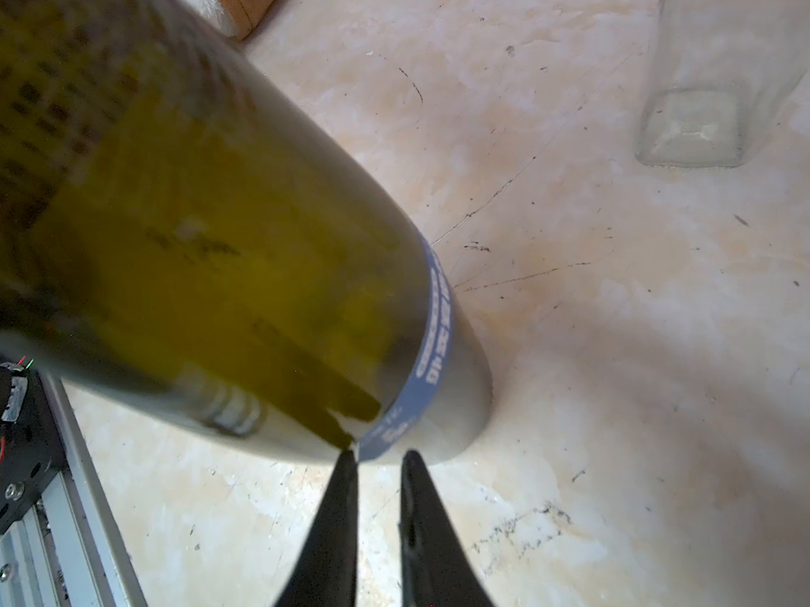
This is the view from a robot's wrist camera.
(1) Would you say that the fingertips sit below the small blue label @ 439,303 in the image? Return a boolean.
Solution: true
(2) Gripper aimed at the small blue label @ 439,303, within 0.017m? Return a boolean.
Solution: false
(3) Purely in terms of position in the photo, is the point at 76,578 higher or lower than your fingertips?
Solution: lower
